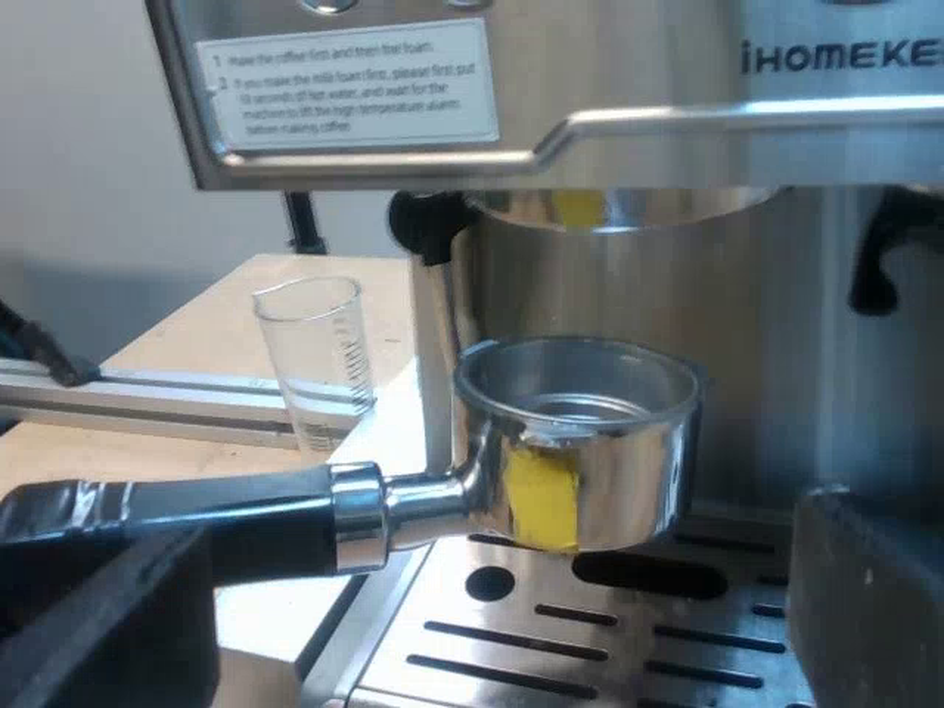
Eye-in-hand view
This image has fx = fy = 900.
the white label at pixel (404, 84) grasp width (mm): 25
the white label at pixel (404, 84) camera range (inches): 7.8
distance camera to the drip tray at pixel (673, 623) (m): 0.311
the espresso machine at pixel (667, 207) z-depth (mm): 214
